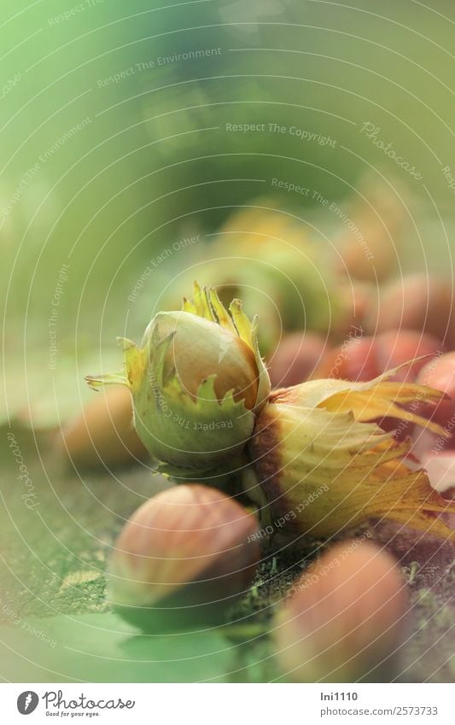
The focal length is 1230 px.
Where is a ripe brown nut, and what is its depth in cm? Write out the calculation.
Position in the image: (183, 559)
Edges: (120, 614), (242, 506)
Apparent size = sqrt((242 - 120)**2 + (614 - 506)**2) = 163 px
Actual size ~ 1.9 cm
Distance = focal length * actual size / apparent size = 1230 * 1.9 / 163 = 14.3 cm
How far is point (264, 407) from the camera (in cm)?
14.2
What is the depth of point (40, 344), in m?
0.155
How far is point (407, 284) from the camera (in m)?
0.155
